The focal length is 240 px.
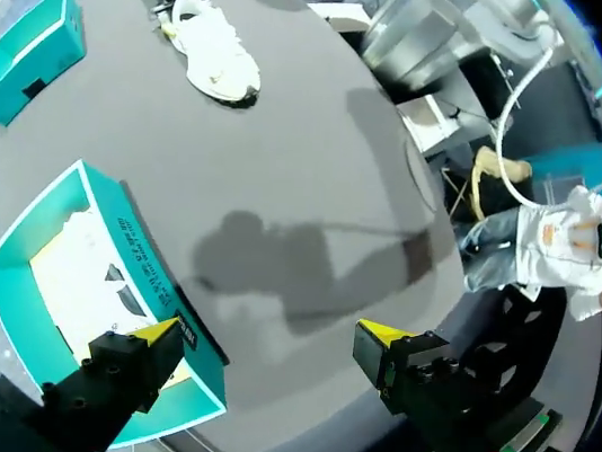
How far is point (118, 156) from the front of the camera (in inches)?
12.60

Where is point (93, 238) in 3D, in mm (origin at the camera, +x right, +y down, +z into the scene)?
(-297, 13, 246)

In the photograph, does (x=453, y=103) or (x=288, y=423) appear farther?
(x=453, y=103)

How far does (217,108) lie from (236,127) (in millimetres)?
56

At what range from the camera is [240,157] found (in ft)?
1.286

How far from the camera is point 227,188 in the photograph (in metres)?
0.382

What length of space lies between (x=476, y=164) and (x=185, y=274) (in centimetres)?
178.5

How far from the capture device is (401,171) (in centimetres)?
50.4

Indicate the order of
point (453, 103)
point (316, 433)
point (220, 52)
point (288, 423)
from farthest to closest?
1. point (316, 433)
2. point (453, 103)
3. point (288, 423)
4. point (220, 52)

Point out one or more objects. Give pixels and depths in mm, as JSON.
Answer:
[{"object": "shoe", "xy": [214, 54], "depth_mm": 324}]

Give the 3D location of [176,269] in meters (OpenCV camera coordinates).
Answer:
(-0.202, 0.070, 0.346)

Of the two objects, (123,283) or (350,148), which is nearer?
(123,283)

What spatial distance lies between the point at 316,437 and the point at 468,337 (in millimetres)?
1656

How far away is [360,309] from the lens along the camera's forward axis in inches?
17.72

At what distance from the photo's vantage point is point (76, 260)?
8.76 inches

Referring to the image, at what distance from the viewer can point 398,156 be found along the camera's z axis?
0.504 metres

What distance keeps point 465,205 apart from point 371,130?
4.743ft

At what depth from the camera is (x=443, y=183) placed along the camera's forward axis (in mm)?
1611
